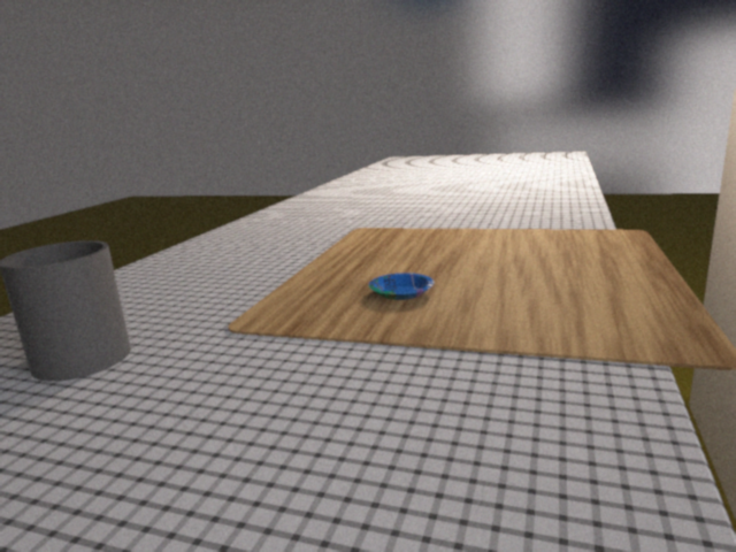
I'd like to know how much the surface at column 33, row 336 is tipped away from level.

90°

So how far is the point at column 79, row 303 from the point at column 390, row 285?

245mm

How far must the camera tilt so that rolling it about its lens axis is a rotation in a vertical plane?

18°

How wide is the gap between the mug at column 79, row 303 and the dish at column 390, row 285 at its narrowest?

191mm

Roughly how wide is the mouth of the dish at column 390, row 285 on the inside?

47mm

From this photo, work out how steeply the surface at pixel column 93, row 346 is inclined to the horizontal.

90°

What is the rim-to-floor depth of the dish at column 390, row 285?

7mm

